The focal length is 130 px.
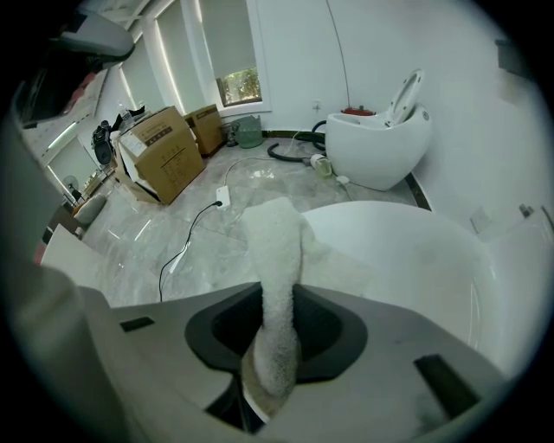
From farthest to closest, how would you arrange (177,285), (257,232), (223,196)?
(223,196), (177,285), (257,232)

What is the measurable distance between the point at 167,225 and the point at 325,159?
1.286 metres

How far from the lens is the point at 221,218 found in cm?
79.1

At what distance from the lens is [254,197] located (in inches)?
34.66

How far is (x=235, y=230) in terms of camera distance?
72.0 centimetres

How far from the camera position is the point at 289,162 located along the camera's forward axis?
1.141m

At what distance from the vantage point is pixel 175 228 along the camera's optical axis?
77.5cm

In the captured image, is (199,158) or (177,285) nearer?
(177,285)

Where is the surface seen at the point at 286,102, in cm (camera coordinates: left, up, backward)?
(-12.4, 129.2, -122.7)

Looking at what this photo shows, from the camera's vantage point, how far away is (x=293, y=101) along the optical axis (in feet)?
3.917

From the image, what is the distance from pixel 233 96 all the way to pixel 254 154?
4.103ft

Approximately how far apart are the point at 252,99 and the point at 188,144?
1.233 meters

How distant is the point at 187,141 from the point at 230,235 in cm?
97.6

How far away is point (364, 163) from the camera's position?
69.3 centimetres

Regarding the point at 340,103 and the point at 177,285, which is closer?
the point at 177,285

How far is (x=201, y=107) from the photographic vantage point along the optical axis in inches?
64.39

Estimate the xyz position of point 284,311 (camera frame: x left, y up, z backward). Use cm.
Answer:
(-0.8, -8.4, -9.6)
